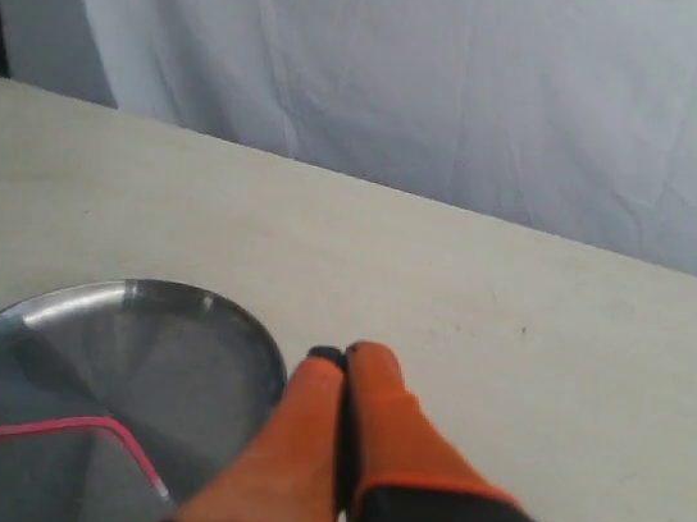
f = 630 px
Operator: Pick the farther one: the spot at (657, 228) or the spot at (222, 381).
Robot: the spot at (657, 228)
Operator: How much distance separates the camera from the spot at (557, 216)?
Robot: 83 centimeters
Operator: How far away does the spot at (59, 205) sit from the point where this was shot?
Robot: 70 centimeters
